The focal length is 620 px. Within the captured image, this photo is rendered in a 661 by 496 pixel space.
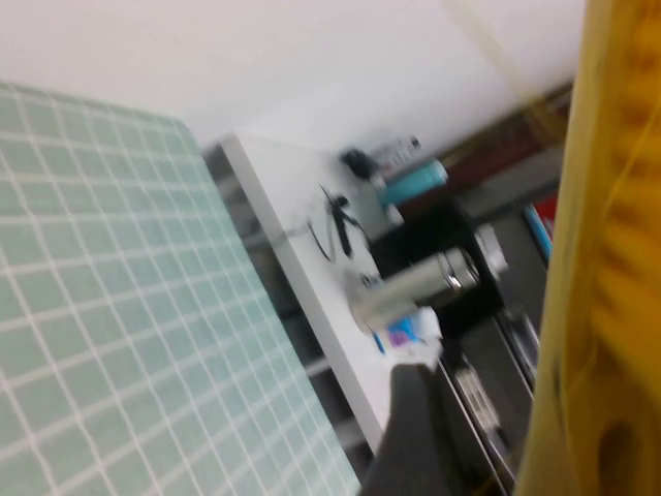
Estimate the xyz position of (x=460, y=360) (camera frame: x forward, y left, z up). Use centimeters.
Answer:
(251.3, -53.7, -41.6)

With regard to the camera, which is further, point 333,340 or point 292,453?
point 333,340

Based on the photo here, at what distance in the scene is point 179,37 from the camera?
677 mm

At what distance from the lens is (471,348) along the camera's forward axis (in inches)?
107.42

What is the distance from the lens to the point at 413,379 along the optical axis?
0.335 feet

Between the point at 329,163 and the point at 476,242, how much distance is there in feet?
1.74

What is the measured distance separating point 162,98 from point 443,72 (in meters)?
0.78

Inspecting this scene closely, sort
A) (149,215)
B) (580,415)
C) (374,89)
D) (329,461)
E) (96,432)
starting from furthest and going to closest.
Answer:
(374,89) > (329,461) > (149,215) > (96,432) > (580,415)

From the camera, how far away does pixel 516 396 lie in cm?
266.8

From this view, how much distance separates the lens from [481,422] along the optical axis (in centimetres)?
242.9

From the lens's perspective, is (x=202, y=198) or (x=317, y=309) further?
(x=317, y=309)

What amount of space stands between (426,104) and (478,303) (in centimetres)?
64.4

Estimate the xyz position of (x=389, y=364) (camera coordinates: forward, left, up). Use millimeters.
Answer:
(1262, -128, -218)

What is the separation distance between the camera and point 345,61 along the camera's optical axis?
1.01 meters

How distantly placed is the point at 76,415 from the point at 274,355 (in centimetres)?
36.6

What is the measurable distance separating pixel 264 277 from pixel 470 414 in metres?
1.61

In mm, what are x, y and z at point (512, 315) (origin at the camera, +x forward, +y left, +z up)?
(2728, -811, -257)

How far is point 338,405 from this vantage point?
41.95 inches

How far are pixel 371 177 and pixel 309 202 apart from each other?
675mm

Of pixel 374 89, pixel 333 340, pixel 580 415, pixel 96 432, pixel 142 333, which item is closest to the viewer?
pixel 580 415

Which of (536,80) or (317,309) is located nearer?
(317,309)

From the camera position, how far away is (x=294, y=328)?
107.9cm

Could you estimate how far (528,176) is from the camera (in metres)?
2.83
